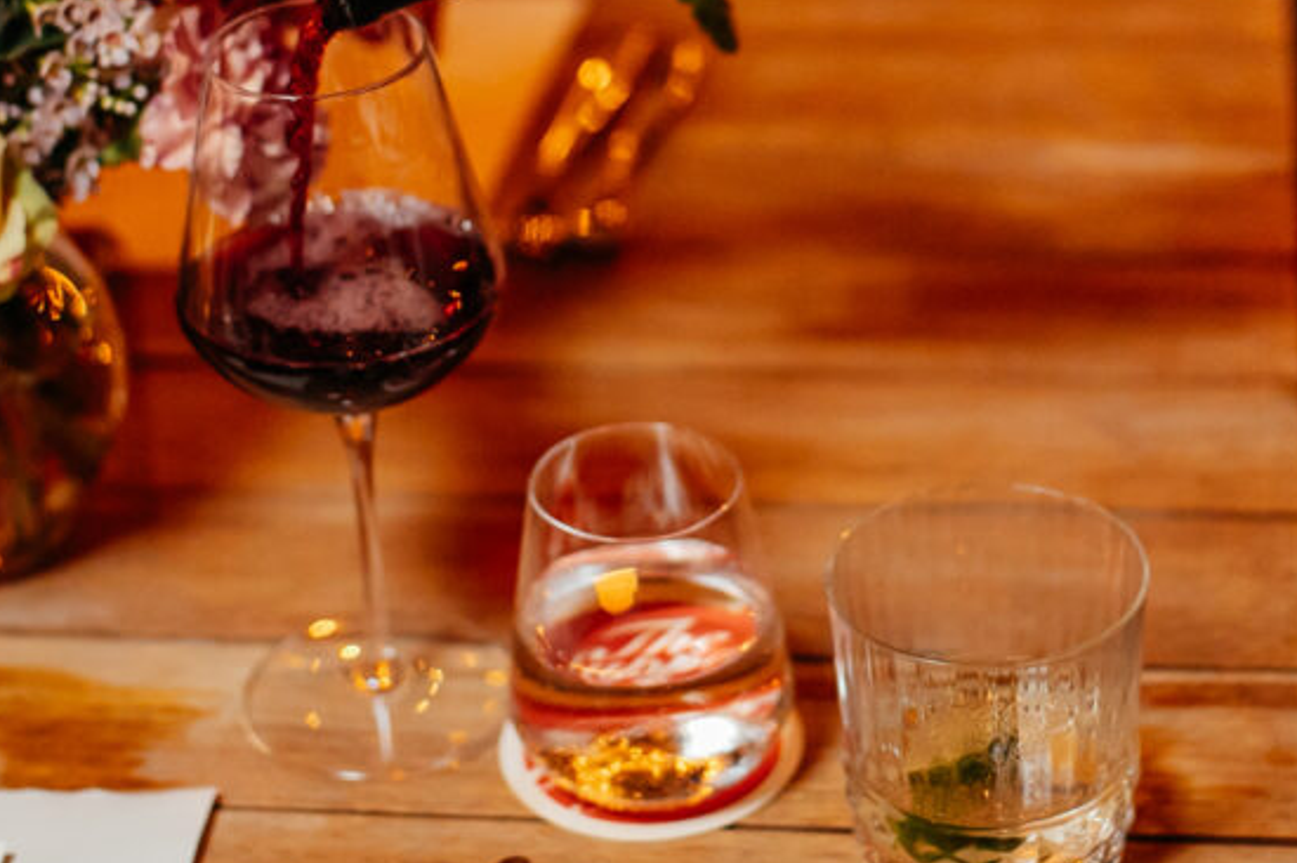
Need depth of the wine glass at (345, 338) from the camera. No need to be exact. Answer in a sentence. The camera sees the wine glass at (345, 338) at a depth of 35 inches.
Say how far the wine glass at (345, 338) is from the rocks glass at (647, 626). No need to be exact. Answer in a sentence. The straight-line distance between the wine glass at (345, 338) and the rocks glass at (647, 626) is 4 inches.
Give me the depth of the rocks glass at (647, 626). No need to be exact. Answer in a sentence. The rocks glass at (647, 626) lies at roughly 34 inches from the camera.
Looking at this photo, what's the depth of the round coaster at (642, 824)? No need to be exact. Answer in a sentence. The range from the camera to the round coaster at (642, 824) is 34 inches.
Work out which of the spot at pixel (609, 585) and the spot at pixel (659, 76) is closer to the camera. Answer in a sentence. Out of the spot at pixel (609, 585) and the spot at pixel (659, 76), closest to the camera is the spot at pixel (609, 585).
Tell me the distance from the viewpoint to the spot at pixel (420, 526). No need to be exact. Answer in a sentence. By my estimate, the spot at pixel (420, 526) is 40 inches from the camera.
